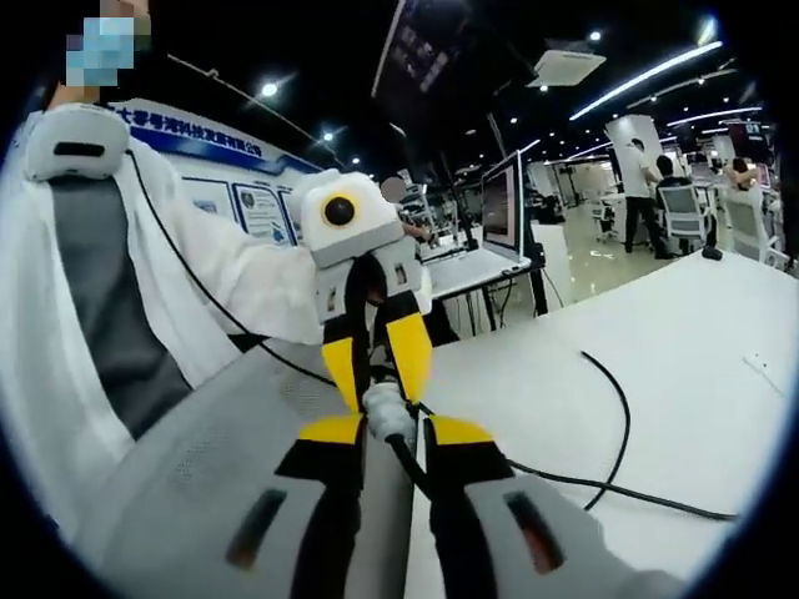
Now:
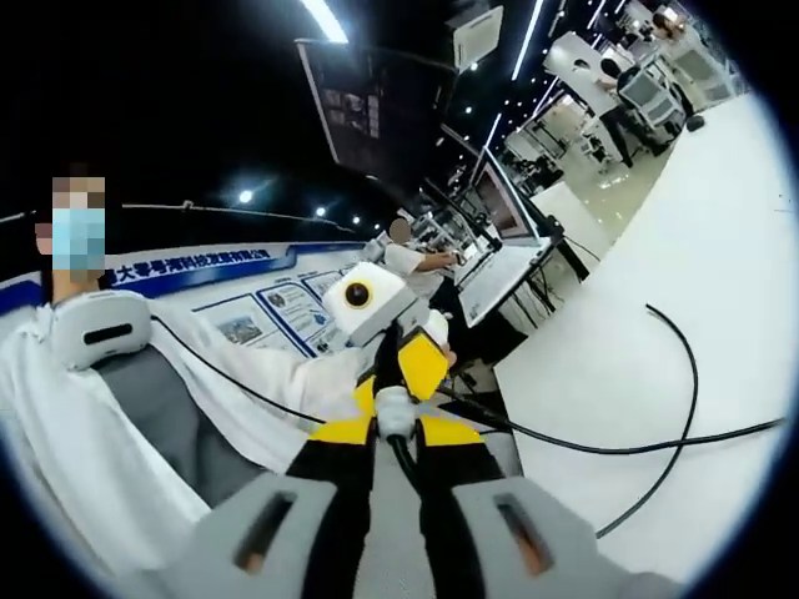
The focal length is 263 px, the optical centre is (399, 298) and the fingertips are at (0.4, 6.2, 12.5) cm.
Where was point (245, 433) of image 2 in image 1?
[162, 305]
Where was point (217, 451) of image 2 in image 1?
[128, 313]
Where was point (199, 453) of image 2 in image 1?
[108, 308]
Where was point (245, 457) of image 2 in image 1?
[152, 330]
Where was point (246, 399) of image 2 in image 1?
[178, 270]
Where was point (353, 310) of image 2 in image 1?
[328, 227]
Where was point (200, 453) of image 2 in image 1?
[110, 309]
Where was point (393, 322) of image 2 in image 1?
[368, 253]
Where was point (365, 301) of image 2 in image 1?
[346, 221]
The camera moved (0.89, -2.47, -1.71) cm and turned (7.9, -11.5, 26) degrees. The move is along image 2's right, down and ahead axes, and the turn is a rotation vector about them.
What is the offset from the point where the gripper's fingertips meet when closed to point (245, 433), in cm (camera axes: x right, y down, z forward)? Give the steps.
Same point in image 1: (162, 305)
Lens distortion: too large to triangulate
Depth by eye ≈ 23.3 cm
Right of the camera ≈ -17.7 cm
Down from the camera ≈ 15.5 cm
Offset = (right, down, depth) − fingertips = (-17.7, 15.5, 23.3) − (0.4, 6.2, 12.5) = (-18.1, 9.3, 10.8) cm
Between the fingers? no
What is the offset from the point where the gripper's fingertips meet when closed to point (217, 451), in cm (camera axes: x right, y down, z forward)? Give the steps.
Same point in image 1: (128, 313)
Lens distortion: too large to triangulate
Depth by eye ≈ 18.9 cm
Right of the camera ≈ -19.0 cm
Down from the camera ≈ 15.9 cm
Offset = (right, down, depth) − fingertips = (-19.0, 15.9, 18.9) − (0.4, 6.2, 12.5) = (-19.4, 9.7, 6.4) cm
Between the fingers? no
